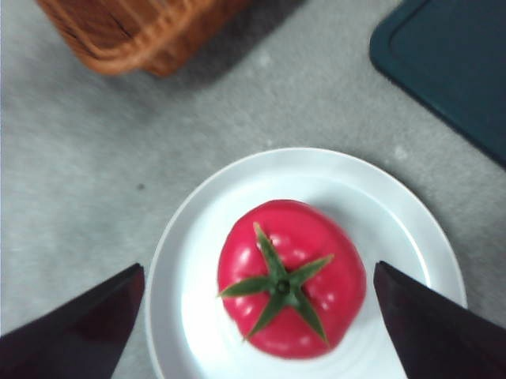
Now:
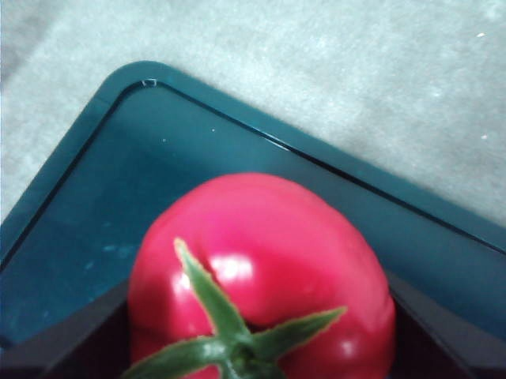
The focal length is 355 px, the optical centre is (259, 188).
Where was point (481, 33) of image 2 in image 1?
out of view
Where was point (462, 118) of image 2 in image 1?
out of view
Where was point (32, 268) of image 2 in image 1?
[425, 25]
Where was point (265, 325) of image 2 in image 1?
moved
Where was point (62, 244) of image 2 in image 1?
[449, 15]
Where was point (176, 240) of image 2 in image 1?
moved
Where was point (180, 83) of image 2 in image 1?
out of view
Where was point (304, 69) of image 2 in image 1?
out of view
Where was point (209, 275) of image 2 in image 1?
moved
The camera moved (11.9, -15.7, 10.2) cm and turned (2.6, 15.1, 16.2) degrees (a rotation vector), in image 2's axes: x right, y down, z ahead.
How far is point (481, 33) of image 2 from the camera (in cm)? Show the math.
Match in image 1: out of view, so can't triangulate
Estimated depth ≈ 19.2 cm
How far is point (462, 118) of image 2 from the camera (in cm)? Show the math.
Match in image 1: out of view, so can't triangulate
Estimated depth ≈ 18.0 cm
